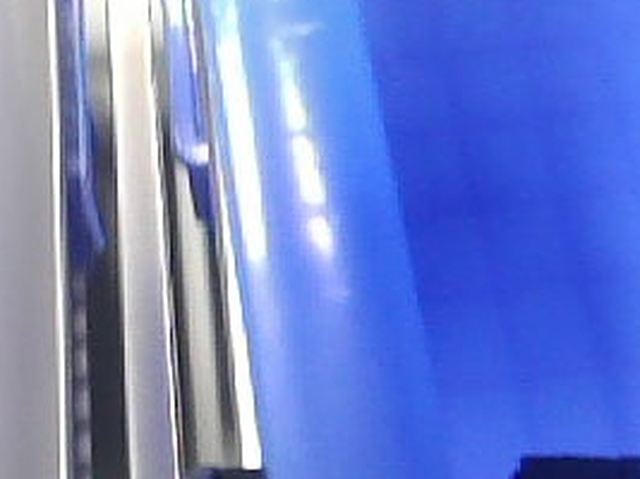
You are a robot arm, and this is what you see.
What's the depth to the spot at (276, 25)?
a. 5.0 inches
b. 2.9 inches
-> a.
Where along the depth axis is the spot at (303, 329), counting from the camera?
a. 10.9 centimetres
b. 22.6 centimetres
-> a.
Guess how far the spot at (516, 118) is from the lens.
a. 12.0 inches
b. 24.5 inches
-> a.
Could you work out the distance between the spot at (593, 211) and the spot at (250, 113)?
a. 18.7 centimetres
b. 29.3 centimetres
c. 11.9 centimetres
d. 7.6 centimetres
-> a.
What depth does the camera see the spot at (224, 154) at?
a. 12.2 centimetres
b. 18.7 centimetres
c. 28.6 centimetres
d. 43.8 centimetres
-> a.
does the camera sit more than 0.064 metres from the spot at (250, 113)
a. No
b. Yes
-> b.
